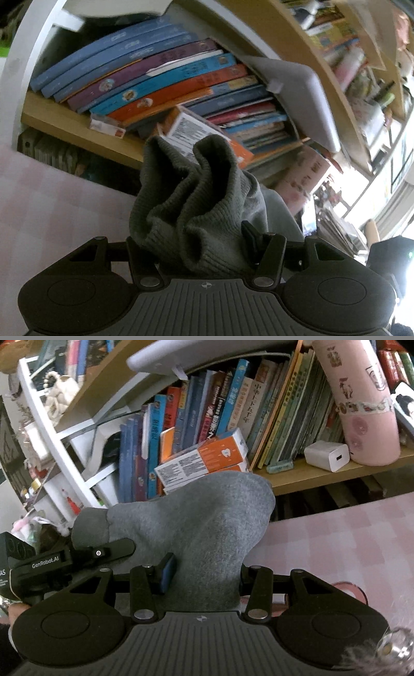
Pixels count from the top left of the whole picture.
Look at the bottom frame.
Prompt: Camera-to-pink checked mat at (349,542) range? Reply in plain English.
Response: Around 15.2 cm.

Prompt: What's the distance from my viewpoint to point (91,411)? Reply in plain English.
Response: Close to 36.4 cm.

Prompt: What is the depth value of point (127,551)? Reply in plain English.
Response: 16.7 cm.

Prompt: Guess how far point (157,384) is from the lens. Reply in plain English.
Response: The depth is 42.5 cm.

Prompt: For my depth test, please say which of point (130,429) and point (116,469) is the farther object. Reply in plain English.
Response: The more distant is point (116,469).

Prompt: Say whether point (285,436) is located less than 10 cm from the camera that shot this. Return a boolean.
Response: false

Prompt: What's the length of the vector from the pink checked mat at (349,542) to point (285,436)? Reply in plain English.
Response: My estimate is 17.4 cm.

